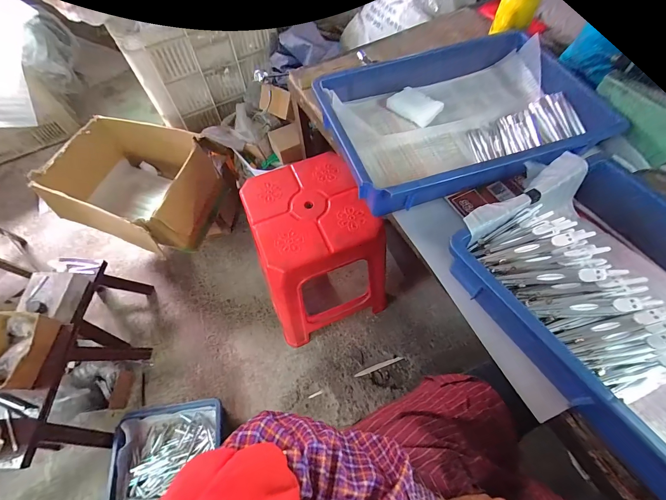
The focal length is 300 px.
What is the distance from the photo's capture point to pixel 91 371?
860 millimetres

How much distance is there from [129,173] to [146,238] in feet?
1.375

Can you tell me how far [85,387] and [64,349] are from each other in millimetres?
212

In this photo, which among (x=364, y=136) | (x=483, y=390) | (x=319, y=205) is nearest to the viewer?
(x=483, y=390)

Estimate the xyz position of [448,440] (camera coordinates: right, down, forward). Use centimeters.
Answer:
(15.2, 25.1, 40.1)

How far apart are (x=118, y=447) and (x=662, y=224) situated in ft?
3.946

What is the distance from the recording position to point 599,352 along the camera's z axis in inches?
12.69

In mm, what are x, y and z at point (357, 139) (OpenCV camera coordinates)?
(42, -189, 517)

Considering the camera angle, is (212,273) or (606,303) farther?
(212,273)

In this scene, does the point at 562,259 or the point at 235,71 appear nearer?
the point at 562,259

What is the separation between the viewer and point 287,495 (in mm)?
241

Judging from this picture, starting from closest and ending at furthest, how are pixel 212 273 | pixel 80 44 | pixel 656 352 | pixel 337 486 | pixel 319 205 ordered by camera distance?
pixel 337 486 < pixel 656 352 < pixel 319 205 < pixel 212 273 < pixel 80 44

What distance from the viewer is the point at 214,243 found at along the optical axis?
45.04 inches

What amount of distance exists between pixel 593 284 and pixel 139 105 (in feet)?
6.009

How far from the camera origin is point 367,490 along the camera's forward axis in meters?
0.288

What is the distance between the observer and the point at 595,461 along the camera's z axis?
331mm

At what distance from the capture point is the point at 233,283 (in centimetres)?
107.3

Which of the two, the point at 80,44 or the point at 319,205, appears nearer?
the point at 319,205

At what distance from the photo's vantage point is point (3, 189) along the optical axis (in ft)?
4.207

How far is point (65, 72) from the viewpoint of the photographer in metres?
1.249

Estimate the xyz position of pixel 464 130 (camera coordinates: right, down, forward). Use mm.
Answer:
(233, -212, 539)

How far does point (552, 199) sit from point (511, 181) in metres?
0.090

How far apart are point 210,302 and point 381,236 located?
2.165 feet
